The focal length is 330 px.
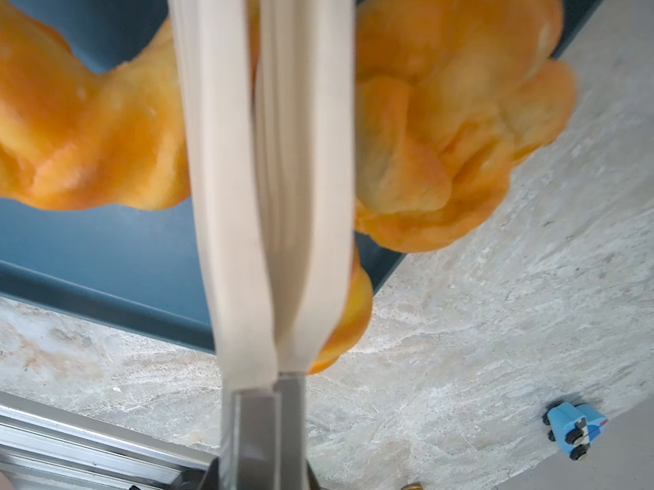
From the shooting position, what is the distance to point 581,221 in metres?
0.24

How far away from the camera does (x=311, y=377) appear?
236 millimetres

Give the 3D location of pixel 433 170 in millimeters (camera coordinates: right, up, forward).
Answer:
(33, 22, 126)

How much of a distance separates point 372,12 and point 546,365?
29.9 centimetres

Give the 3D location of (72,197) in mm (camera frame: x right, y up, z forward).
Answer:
(-62, 11, 71)

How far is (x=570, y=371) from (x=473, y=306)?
141 mm

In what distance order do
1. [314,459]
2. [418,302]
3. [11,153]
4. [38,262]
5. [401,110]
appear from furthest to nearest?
[314,459]
[418,302]
[38,262]
[401,110]
[11,153]

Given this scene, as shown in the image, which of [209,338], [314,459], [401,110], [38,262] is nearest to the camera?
[401,110]

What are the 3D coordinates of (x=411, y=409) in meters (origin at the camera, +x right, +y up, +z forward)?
(0.068, -0.132, 0.289)

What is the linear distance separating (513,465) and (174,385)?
1.270 ft

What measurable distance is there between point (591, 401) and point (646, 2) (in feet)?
1.02

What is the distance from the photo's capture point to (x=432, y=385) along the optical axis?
28.0 cm

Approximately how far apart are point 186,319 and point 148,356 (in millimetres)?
41

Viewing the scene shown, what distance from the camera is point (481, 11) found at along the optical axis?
11.4cm

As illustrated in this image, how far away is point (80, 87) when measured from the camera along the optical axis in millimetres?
69

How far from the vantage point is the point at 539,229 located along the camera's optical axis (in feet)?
0.76

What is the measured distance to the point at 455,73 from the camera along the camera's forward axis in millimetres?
113

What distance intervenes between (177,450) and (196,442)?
0.02 m

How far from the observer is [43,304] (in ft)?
0.44

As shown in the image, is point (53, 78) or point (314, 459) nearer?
point (53, 78)

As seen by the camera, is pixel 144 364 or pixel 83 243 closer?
pixel 83 243

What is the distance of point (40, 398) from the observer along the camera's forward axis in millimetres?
170
